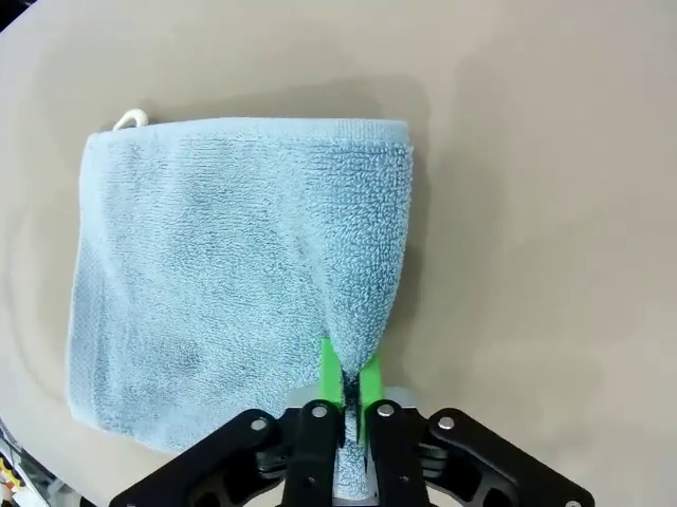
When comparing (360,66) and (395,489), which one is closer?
(395,489)

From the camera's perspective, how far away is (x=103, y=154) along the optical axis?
6.14 inches

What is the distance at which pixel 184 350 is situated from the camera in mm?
170

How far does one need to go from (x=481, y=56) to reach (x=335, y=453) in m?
0.134

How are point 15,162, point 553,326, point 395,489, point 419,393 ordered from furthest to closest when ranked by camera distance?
point 15,162, point 419,393, point 553,326, point 395,489

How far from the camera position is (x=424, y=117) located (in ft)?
0.427

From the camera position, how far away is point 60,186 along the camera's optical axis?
7.93 inches

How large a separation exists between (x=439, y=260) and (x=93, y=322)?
0.180 m

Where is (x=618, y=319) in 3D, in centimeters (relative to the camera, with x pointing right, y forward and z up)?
(11.6, 12.9, -2.4)

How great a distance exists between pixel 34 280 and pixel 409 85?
317 mm

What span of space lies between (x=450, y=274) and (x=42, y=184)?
0.267m

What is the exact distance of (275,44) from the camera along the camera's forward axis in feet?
0.448

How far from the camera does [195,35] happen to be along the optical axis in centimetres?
14.4

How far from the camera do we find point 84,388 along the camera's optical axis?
17.5 cm

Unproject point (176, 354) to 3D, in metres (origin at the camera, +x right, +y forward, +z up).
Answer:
(-0.080, 0.172, -0.045)

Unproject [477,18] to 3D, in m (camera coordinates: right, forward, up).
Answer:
(0.049, 0.112, 0.087)

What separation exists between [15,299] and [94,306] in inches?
8.29

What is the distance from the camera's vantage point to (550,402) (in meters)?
0.150

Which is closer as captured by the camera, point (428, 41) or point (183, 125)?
point (428, 41)

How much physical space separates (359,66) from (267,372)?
0.131m

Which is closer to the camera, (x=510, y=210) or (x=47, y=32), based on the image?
(x=510, y=210)

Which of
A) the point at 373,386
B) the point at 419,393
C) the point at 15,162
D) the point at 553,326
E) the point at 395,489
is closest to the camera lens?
the point at 395,489

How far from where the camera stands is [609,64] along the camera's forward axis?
101mm
